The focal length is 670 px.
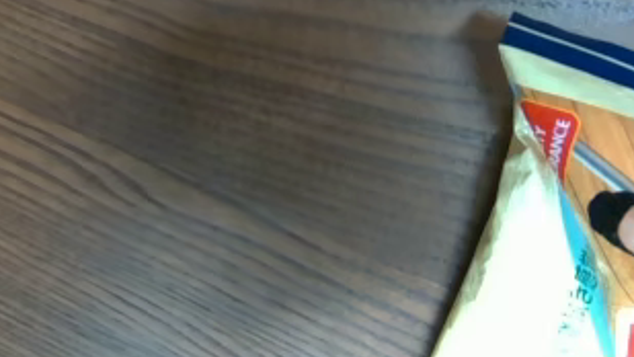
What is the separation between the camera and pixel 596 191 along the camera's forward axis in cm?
22.4

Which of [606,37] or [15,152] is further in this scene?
[15,152]

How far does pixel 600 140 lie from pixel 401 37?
0.225 feet

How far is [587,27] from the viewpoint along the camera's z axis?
219mm

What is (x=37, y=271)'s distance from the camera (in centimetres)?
25.5

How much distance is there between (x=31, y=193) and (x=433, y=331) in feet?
0.522

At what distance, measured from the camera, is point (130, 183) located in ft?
0.796

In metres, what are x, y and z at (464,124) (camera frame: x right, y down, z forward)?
(0.047, -0.018, 0.229)

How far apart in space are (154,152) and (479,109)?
0.113 meters

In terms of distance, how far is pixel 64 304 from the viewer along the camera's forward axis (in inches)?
10.12

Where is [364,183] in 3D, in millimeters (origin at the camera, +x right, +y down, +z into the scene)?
(15, 2, 236)

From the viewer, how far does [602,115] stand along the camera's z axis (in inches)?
8.63

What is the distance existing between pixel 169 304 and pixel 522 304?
0.414ft

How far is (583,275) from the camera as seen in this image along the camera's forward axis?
232mm

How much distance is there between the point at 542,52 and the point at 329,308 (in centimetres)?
11.3

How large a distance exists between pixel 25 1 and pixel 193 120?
0.076 metres

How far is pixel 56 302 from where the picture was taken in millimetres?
257

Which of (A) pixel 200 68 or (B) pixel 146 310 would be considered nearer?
(A) pixel 200 68

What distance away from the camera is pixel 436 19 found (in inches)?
8.71

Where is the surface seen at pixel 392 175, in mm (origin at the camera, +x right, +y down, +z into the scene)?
(25, -1, 235)
